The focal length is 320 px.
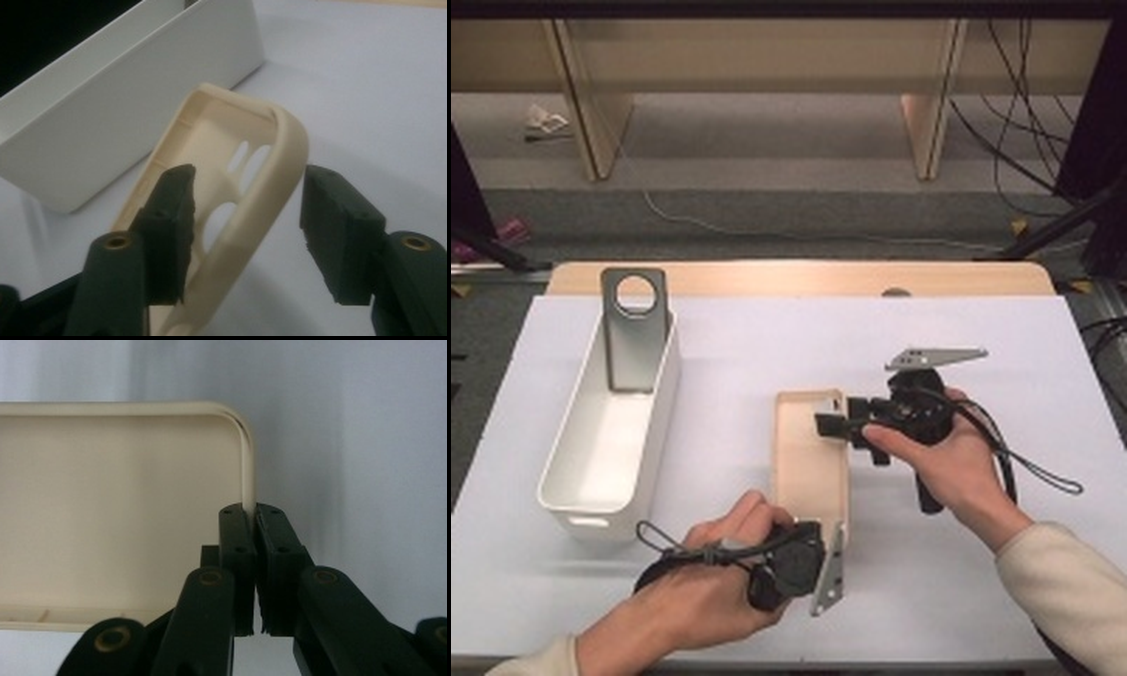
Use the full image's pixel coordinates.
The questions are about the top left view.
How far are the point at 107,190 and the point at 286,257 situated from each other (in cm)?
18.5

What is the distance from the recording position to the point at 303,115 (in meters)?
0.267

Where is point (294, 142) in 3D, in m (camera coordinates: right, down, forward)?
(0.020, -0.007, 0.090)

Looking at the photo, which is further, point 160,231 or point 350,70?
point 350,70

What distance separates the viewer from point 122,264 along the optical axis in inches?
2.44

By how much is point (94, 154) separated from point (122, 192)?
42 mm

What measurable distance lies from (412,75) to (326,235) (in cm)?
22.6

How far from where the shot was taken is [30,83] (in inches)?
11.75

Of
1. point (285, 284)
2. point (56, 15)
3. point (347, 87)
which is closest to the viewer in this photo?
point (285, 284)

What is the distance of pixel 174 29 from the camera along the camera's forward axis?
0.260 metres

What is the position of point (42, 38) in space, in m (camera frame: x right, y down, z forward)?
(-0.396, -0.284, 0.681)

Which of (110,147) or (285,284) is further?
(110,147)

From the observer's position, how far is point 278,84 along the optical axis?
0.995 feet

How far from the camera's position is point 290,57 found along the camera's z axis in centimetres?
32.4

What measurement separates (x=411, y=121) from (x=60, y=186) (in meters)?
0.283

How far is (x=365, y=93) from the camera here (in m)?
0.256

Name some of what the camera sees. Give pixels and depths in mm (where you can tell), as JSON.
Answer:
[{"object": "beige bin", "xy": [233, 212]}, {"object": "white bin", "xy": [110, 117], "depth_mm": 265}]

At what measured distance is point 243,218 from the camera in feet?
0.282
